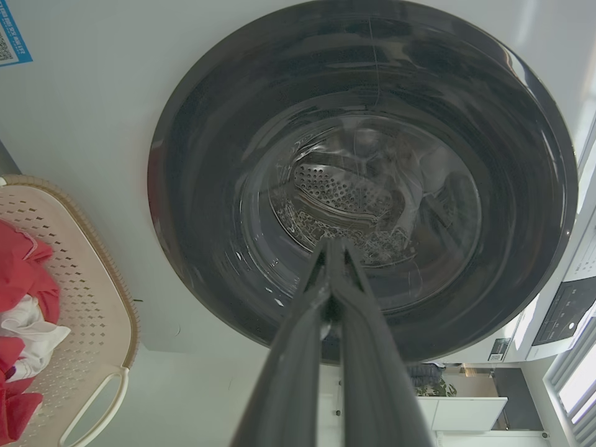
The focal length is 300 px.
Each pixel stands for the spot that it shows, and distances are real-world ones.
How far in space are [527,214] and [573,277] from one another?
0.196m

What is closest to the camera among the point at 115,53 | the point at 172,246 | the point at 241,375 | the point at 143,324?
the point at 115,53

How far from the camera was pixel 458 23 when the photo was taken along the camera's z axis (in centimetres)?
23.1

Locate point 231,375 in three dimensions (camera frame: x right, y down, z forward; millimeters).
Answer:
(-240, 555, 1099)

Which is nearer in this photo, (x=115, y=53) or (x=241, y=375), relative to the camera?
(x=115, y=53)

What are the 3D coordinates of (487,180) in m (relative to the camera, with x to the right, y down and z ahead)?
(0.200, -0.046, 0.300)

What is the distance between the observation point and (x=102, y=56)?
12.69 inches

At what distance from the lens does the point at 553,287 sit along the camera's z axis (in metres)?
0.391

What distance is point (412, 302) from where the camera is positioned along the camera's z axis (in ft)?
1.403

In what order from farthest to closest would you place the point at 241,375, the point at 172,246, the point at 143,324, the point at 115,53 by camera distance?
the point at 241,375
the point at 143,324
the point at 172,246
the point at 115,53

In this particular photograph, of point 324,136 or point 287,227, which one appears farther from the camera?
point 287,227

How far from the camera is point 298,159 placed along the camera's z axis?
1.257 ft

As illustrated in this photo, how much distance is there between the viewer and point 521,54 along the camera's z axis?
9.78 inches

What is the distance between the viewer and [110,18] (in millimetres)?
301

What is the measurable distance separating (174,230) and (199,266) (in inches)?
2.42

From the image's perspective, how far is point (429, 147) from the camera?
31.6 centimetres

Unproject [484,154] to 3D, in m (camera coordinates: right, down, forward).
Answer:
(0.187, -0.069, 0.286)

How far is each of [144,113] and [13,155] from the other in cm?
22.6

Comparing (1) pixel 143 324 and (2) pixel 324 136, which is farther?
(1) pixel 143 324

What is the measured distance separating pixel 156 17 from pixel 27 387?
0.469 metres

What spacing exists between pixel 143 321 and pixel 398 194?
1.712ft

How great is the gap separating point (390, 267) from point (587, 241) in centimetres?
25.9

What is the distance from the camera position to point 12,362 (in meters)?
0.358
